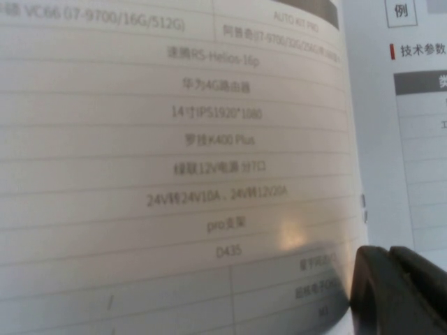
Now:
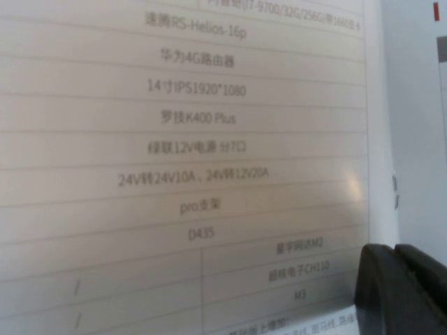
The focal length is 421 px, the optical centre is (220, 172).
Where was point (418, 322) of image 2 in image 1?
on the gripper
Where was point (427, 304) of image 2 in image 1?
on the gripper
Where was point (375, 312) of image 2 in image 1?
on the gripper
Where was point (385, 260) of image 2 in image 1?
on the gripper
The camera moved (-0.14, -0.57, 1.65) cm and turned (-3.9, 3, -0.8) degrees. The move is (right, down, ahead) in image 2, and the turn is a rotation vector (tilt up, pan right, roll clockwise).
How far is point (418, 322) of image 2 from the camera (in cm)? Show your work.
In image 1: it moves with the camera, so can't triangulate
Estimated depth: about 7.5 cm
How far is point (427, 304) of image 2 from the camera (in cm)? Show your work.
In image 1: it moves with the camera, so can't triangulate
Estimated depth: about 8.1 cm
